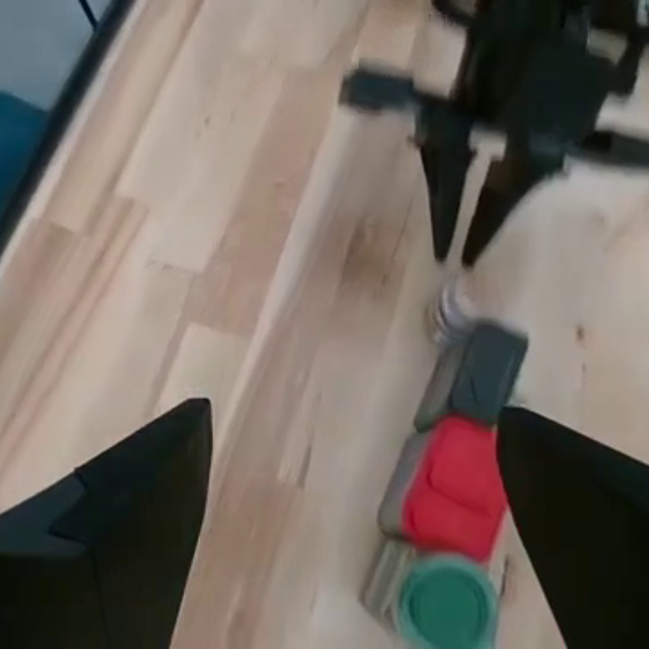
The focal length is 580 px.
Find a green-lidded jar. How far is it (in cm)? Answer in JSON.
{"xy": [447, 603], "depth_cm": 25.3}
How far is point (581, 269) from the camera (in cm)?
42.2
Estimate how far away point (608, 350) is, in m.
0.40
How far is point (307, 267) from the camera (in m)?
0.41
